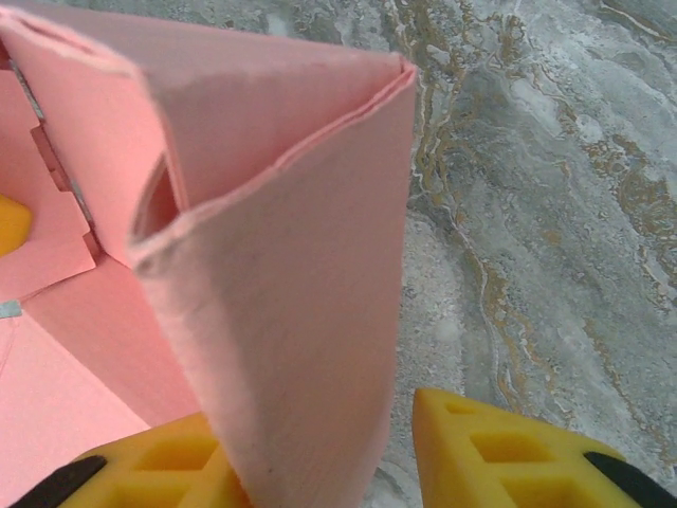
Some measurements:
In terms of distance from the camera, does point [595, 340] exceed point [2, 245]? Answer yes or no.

yes

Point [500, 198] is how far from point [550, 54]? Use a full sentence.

As the crow flies, point [550, 54] to point [500, 198] is 9.1 cm.

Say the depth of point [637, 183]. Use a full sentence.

The distance between the camera and point [637, 183] comes out to 21.7 cm.

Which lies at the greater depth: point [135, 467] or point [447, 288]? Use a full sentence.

Of point [135, 467] and point [447, 288], the more distant from the viewpoint is point [447, 288].

